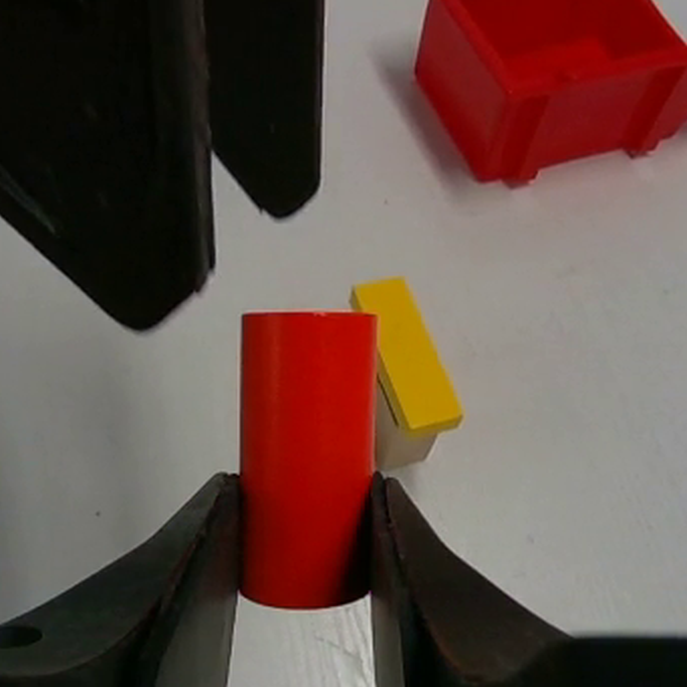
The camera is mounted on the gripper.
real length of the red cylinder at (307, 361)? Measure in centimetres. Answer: 4.9 centimeters.
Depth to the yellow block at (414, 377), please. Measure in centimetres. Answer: 33.8 centimeters.
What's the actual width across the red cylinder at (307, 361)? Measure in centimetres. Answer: 2.3 centimeters.
